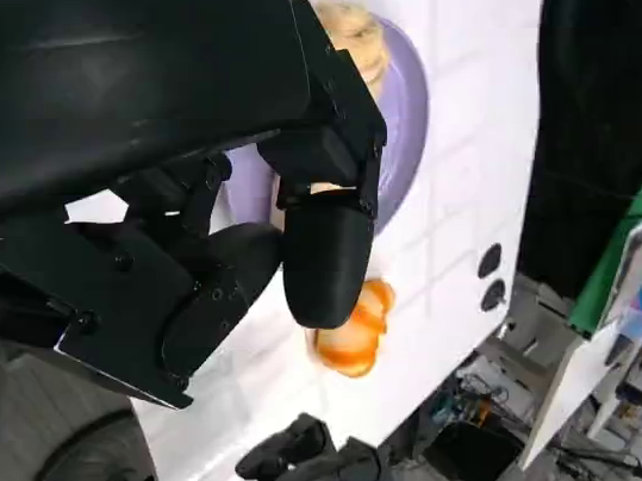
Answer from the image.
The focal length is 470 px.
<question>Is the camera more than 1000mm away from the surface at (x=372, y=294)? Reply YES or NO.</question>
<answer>NO</answer>
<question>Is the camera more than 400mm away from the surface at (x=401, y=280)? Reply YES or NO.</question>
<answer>YES</answer>
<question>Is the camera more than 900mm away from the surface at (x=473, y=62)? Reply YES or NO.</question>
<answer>NO</answer>
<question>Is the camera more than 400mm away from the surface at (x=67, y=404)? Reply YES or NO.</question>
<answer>YES</answer>
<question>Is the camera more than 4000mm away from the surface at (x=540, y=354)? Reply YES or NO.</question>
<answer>NO</answer>
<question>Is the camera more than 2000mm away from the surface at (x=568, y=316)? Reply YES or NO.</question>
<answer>NO</answer>
